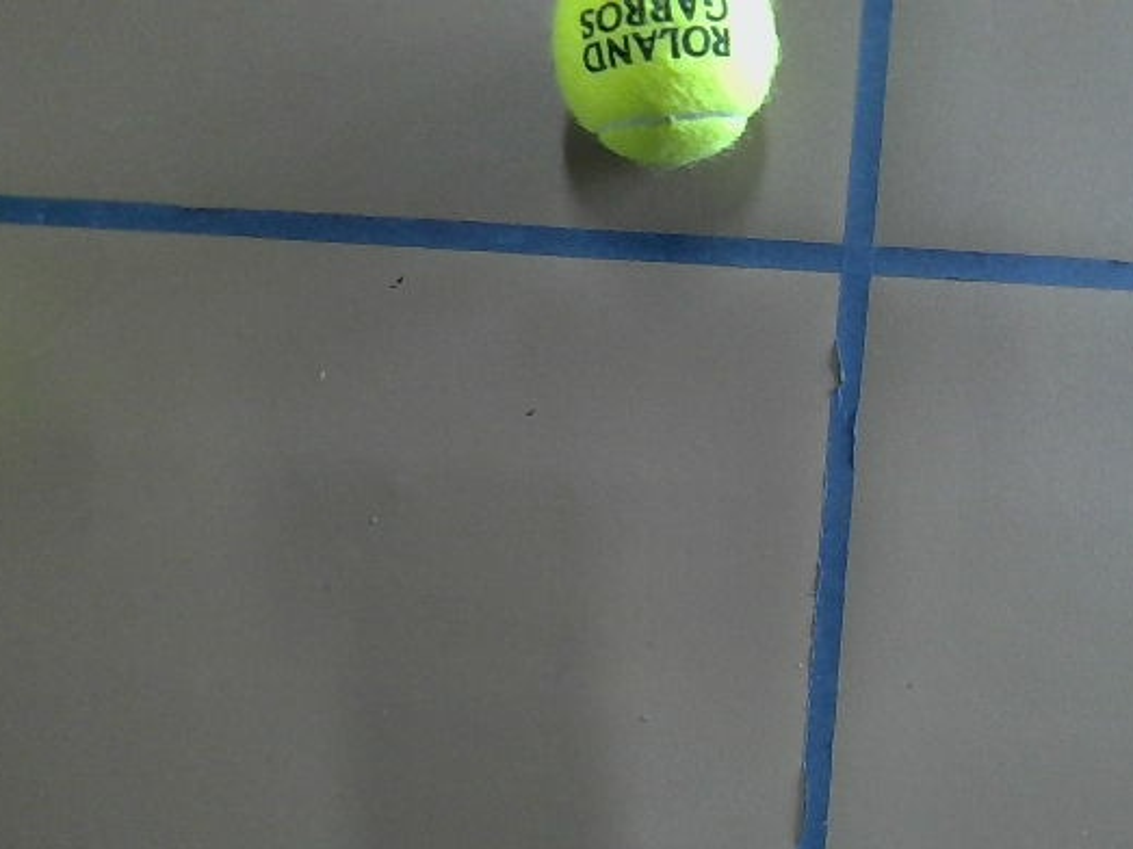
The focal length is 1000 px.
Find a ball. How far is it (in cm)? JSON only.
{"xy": [668, 74], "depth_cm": 28.9}
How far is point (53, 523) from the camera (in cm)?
36.1
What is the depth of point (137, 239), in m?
0.35
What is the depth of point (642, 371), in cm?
35.3
